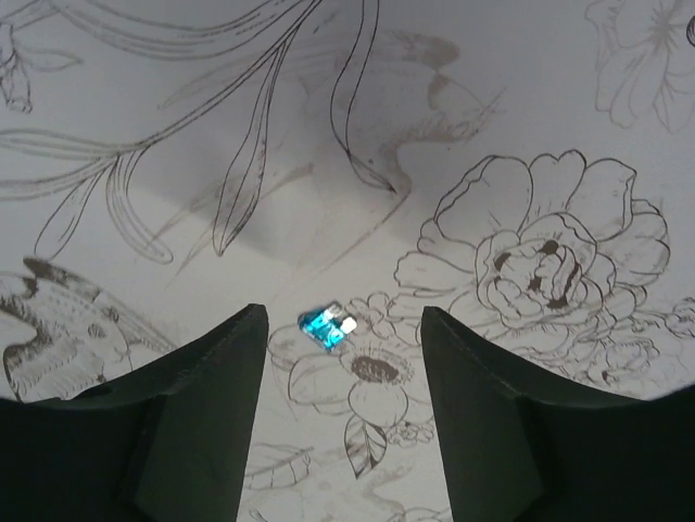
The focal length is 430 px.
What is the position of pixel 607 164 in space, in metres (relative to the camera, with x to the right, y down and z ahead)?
(0.094, -0.035, 0.152)

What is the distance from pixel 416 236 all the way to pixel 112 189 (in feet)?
0.372

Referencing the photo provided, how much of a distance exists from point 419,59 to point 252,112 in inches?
2.23

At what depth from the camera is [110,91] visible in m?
0.136

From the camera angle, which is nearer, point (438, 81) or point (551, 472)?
point (551, 472)

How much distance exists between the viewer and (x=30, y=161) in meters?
0.146

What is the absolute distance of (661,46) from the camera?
0.133 meters

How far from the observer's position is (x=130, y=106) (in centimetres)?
13.8

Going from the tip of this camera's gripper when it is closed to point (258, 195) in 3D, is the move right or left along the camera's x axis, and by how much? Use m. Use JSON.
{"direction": "left", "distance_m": 0.026}

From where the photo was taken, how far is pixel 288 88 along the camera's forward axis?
0.450 feet

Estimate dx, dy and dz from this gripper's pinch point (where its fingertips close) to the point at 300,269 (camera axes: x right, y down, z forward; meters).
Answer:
(-0.013, -0.015, 0.021)

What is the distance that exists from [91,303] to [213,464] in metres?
0.119

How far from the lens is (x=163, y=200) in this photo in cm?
15.5

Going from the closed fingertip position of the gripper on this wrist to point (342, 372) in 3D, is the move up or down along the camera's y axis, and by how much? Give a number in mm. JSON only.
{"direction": "down", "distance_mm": 33}

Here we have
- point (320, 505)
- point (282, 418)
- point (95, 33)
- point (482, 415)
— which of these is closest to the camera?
point (482, 415)

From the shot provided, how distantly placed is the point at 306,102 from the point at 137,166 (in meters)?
0.064

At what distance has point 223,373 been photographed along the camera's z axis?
9.8cm

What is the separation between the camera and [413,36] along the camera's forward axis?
0.428ft

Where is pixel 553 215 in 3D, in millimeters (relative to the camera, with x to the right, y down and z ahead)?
(79, -18, 162)

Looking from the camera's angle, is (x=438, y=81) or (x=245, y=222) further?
(x=245, y=222)

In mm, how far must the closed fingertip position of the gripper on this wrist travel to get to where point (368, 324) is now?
40

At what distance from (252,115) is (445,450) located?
0.118 metres

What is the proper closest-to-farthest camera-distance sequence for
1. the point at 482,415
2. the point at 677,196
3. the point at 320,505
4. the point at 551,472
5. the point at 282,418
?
the point at 551,472 → the point at 482,415 → the point at 677,196 → the point at 282,418 → the point at 320,505

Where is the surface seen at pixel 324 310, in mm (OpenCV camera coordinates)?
(-10, 20, 181)

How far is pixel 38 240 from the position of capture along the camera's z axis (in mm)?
161

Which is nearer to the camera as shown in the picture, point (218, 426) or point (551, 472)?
point (551, 472)

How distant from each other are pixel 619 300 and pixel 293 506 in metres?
0.210
